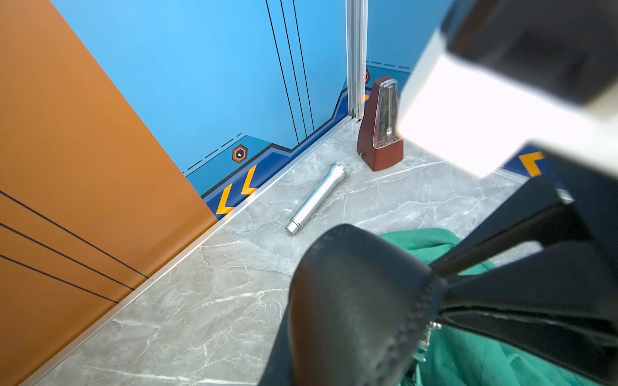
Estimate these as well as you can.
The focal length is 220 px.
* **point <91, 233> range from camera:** 40 centimeters.
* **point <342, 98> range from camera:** 75 centimeters.
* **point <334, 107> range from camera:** 75 centimeters.
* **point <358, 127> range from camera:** 72 centimeters.
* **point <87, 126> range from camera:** 34 centimeters.
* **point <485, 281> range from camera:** 9 centimeters.
